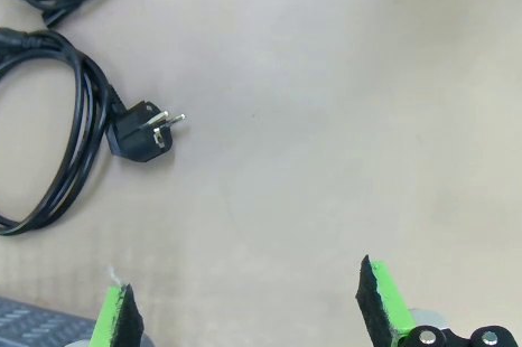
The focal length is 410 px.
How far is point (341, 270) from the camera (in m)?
0.279
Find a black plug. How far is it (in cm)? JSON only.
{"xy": [138, 132], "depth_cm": 25.3}
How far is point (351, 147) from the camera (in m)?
0.276
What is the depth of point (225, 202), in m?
0.281
